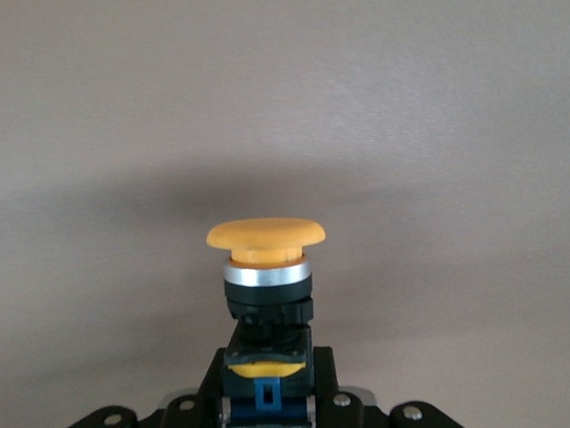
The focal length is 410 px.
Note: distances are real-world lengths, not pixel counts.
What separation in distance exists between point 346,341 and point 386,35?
0.509 ft

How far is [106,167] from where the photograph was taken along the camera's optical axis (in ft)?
0.667

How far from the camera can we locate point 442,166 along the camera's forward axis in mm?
199

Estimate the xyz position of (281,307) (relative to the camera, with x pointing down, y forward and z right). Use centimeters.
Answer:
(3.0, 13.1, -0.1)

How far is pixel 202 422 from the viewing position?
109mm

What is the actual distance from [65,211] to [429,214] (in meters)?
0.184

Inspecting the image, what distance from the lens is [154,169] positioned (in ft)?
0.665

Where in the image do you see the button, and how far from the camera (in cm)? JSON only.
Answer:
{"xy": [266, 273], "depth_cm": 12.9}

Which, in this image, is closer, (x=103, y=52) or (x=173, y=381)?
(x=103, y=52)

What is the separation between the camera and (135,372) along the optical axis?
21.7cm

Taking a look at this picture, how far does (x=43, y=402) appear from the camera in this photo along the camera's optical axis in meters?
0.220

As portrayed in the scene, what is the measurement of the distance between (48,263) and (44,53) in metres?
0.102

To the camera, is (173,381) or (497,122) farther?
(173,381)

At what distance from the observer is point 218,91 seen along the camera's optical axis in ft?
0.648

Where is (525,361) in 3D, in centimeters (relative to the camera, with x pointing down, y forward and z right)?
(8.0, 21.1, 13.1)

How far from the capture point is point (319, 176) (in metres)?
0.201

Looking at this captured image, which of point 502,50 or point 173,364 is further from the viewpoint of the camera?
point 173,364

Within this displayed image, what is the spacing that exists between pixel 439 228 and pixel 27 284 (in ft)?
0.702
